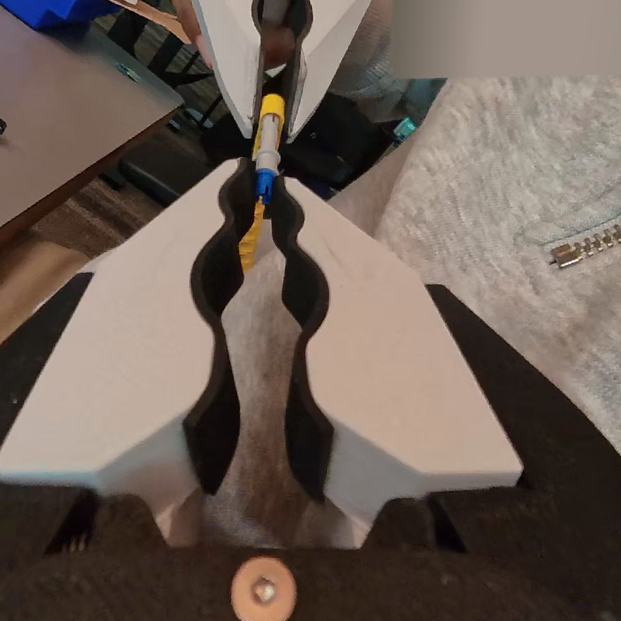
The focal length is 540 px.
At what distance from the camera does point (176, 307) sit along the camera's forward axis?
0.088 meters

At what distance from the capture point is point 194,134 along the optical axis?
8.180ft

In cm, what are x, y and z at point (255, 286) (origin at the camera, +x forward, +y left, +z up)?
(26.1, 2.8, 1.5)

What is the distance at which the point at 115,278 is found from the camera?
0.301 feet

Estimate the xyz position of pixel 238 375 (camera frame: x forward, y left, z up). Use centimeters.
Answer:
(24.2, 3.3, -2.5)

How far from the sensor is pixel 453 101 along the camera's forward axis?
236 millimetres

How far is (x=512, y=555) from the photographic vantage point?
0.064 metres

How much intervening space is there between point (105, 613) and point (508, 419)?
5.1 centimetres

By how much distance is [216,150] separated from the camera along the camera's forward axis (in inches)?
86.31

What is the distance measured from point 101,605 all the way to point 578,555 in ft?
0.158

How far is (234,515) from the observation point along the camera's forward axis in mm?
187

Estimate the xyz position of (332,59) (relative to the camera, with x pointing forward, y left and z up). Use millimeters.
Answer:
(162, -7, 81)

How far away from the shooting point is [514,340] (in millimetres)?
181

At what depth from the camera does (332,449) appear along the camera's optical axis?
75 mm
